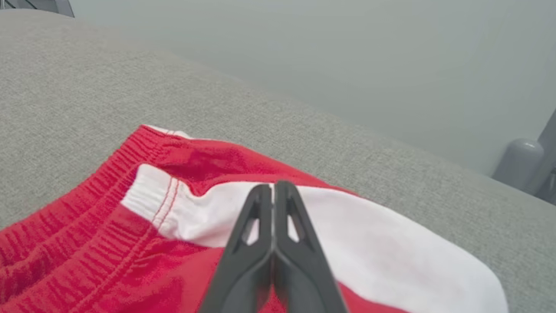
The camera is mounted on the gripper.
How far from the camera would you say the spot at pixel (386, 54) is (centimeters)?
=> Approximately 49.1 cm.
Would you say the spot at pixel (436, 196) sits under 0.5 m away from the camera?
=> yep
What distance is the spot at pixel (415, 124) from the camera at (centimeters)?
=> Estimated at 51.3 cm.
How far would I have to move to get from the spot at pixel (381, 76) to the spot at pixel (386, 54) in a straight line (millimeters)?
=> Around 31 mm.
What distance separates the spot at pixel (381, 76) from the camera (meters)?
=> About 0.509 m from the camera.
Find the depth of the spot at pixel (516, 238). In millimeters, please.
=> The depth is 209 mm.
